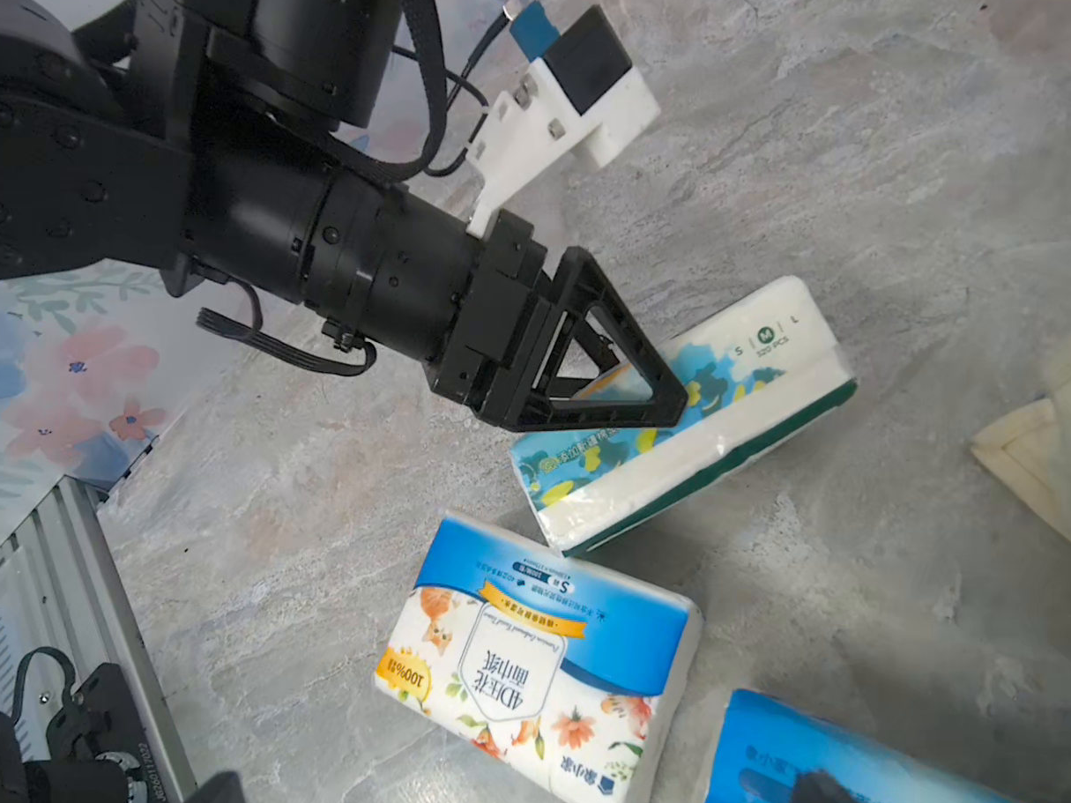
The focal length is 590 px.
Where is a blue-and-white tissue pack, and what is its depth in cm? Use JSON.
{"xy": [758, 364], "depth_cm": 25.2}
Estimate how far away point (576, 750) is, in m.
0.241
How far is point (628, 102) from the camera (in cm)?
23.3
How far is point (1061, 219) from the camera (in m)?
0.315
